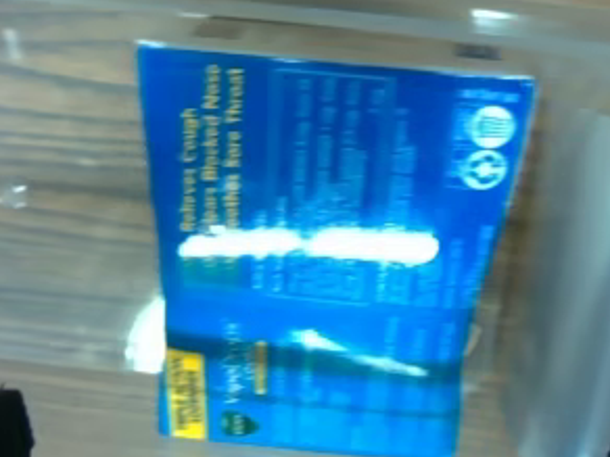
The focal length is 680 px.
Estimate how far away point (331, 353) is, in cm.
16.4
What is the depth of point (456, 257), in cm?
15.2
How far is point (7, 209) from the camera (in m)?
0.204
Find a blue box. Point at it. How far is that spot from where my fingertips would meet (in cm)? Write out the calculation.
Where the fingertips would meet: at (310, 429), depth: about 9.5 cm
Blue box: at (333, 165), depth: about 14.5 cm
Forward = object depth - fingertip depth = 14.5 - 9.5 = 5.0 cm
Right of the fingertips: about 0.5 cm
Down from the fingertips: about -3.8 cm
Distance = sqrt(forward^2 + right^2 + down^2) = sqrt(5.0^2 + 0.5^2 + (-3.8)^2) = 6.3 cm
